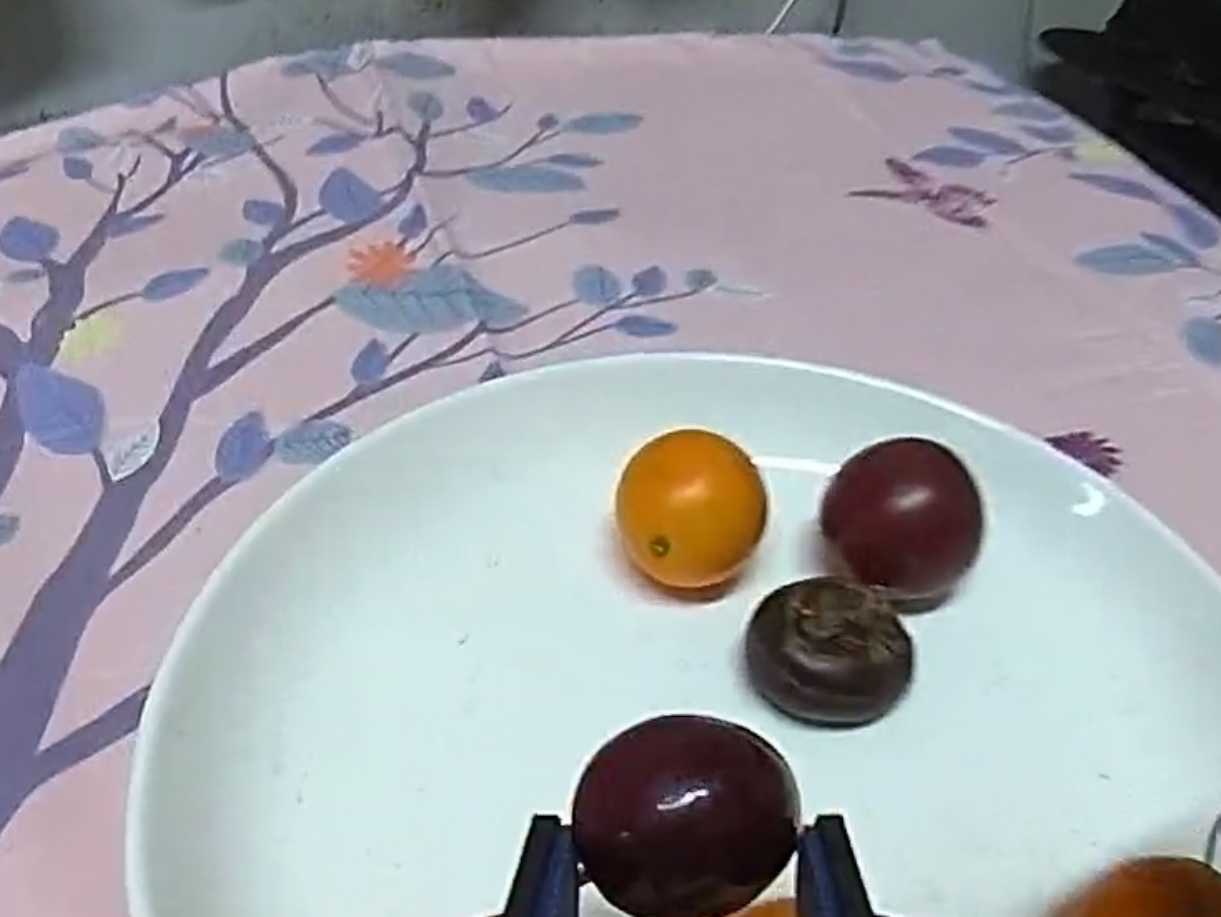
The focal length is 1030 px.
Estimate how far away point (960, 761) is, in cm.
22.8
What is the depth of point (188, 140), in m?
0.410
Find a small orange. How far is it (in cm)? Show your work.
Position in the image: (692, 505)
Endpoints: (633, 564), (744, 453)
Size in the image = sqrt((744 - 633)^2 + (564 - 453)^2) = 157 px
Actual size ≈ 3.7 cm
Depth = focal length * actual size / size in the image = 1030 * 3.7 / 157 = 24.3 cm
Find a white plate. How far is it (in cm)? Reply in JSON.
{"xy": [415, 648], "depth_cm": 22.8}
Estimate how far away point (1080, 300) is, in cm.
39.0
